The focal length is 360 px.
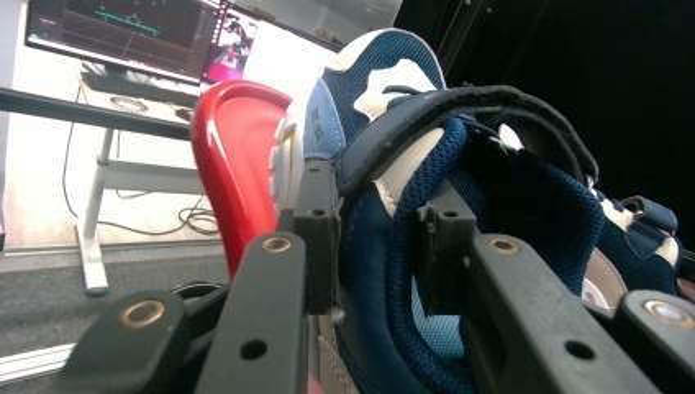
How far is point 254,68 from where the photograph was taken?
1685 millimetres

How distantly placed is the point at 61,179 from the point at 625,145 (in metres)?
2.234

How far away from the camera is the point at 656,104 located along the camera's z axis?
3.509 feet

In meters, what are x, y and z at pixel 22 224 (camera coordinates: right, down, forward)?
(-1.366, 0.113, 1.484)

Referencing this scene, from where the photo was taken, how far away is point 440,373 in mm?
86

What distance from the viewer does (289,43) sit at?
67.34 inches

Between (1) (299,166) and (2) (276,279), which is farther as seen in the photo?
(1) (299,166)

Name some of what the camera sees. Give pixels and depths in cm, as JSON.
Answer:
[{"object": "tray", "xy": [233, 155], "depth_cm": 24.2}]

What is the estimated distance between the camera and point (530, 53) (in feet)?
4.245

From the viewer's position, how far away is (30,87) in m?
1.156

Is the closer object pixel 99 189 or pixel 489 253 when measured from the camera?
pixel 489 253

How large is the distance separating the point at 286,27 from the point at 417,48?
168.4 cm

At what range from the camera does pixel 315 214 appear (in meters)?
0.086

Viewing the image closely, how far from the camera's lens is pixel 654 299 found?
0.204 feet

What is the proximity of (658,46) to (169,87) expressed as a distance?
5.649 feet

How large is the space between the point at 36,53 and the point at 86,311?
2.868ft

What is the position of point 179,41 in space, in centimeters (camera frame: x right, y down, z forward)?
(-67.7, -62.6, 142.7)

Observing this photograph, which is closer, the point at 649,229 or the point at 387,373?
the point at 387,373
